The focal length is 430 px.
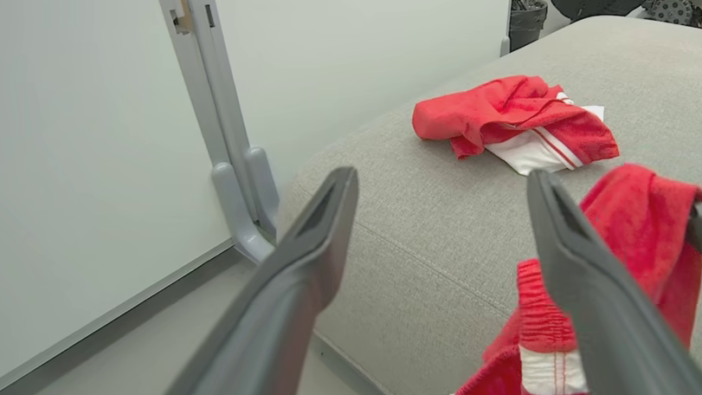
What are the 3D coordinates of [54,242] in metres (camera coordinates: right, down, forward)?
(-0.410, 0.060, 0.671)

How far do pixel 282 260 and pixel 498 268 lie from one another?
34.5 centimetres

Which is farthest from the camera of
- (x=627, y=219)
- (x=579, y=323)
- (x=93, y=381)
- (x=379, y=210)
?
(x=93, y=381)

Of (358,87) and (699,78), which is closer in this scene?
(699,78)

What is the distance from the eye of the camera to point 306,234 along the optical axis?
88 mm

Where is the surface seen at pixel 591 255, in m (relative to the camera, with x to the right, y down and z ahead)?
(0.042, 0.010, 0.069)

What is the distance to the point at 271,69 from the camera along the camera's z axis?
0.788 meters

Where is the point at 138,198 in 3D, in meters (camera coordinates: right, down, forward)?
(-0.326, 0.000, 0.727)

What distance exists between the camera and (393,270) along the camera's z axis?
44.5cm

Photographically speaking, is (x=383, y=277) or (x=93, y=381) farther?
(x=93, y=381)

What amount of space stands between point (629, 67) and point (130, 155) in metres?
0.841

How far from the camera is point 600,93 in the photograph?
597 millimetres

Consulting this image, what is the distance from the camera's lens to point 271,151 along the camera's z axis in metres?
0.861

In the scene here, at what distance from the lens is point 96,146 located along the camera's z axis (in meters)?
0.656

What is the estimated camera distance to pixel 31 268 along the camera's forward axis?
2.173 ft

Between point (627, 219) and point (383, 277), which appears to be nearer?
point (627, 219)

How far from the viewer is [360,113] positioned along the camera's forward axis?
0.982m

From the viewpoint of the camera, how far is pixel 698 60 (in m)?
0.691

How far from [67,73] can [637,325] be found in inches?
27.39

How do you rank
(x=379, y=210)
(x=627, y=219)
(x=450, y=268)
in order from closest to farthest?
(x=627, y=219)
(x=450, y=268)
(x=379, y=210)

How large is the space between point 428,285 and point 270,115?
52.8cm

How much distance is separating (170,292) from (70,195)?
0.296 meters

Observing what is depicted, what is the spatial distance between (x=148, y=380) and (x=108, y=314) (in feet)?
0.411
